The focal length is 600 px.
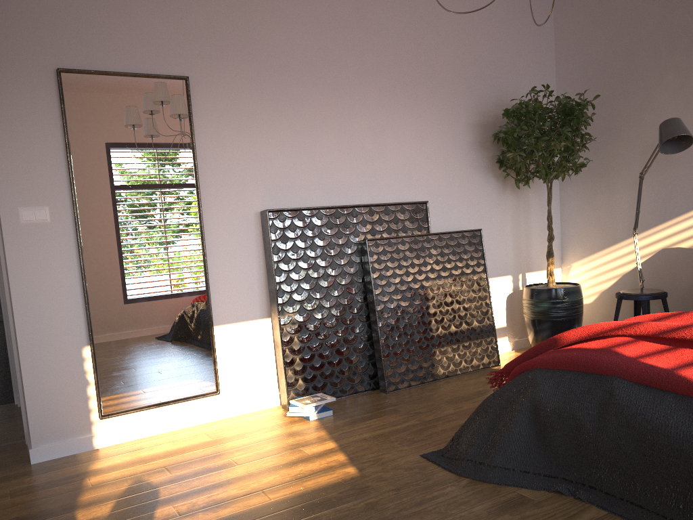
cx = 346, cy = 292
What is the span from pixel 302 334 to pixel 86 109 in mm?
1753

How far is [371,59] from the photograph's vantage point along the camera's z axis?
405cm

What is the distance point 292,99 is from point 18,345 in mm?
2117

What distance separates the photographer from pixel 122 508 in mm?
2523

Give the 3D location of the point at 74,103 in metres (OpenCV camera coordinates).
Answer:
(-1.42, -0.98, 3.12)

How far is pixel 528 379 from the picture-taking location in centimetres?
260

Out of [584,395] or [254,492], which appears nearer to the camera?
[584,395]

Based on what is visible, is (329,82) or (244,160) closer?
(244,160)

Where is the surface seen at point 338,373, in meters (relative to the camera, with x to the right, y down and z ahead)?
(-0.05, 0.52, 3.89)

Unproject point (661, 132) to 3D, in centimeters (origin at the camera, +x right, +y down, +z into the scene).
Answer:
(190, -97, 361)

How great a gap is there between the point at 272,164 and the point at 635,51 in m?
2.82

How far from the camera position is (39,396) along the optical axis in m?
3.13

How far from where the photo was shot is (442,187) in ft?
14.5

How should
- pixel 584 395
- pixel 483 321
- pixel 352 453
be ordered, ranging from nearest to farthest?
pixel 584 395 → pixel 352 453 → pixel 483 321

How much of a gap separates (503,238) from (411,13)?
1812mm

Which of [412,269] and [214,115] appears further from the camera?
[412,269]

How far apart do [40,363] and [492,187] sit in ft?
11.1

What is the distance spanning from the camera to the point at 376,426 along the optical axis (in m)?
3.30

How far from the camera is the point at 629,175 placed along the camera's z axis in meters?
4.53

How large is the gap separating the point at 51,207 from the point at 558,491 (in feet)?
9.08

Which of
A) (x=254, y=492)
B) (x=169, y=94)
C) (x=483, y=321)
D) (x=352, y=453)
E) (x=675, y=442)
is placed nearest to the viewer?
(x=675, y=442)

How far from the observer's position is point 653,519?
207 cm

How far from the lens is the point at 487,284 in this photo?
443 centimetres
